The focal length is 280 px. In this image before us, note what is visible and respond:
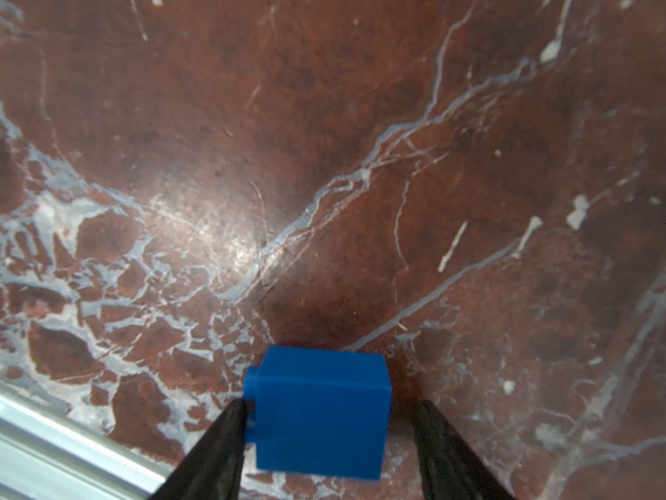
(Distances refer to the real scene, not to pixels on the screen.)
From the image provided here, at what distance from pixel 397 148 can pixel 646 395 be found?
4.46 inches

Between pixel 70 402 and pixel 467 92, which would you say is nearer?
pixel 467 92

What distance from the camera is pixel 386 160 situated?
7.9 centimetres

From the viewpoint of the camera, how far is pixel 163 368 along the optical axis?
96 mm

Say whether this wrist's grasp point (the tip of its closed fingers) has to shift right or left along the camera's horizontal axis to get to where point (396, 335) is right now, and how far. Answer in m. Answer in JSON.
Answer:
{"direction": "right", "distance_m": 0.021}

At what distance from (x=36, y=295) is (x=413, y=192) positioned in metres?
0.12

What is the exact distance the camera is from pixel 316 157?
0.08 metres

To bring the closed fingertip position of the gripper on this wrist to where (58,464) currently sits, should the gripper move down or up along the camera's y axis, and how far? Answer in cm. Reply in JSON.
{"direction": "down", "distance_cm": 2.6}

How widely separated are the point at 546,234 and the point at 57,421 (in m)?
0.18

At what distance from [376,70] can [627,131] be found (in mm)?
69

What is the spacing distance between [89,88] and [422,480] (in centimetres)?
13.8

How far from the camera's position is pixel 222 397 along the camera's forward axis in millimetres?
98

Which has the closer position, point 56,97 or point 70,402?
point 56,97

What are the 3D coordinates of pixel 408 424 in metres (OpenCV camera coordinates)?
(0.023, 0.049, 0.086)

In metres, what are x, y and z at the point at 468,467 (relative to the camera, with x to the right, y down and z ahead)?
(0.031, 0.047, 0.065)

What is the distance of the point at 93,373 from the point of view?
9.7 centimetres

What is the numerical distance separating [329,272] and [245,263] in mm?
26

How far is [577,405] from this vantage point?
96 mm

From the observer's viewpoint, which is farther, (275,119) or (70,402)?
(70,402)

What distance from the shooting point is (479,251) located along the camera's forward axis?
0.08 m

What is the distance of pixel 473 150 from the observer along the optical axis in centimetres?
7.8

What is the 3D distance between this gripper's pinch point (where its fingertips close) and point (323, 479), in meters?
0.03

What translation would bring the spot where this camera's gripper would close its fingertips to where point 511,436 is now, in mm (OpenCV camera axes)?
(64, 10, 5)

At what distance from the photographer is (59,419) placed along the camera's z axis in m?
0.10

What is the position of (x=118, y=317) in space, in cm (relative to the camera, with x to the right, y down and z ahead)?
(-7.1, 2.1, 9.2)
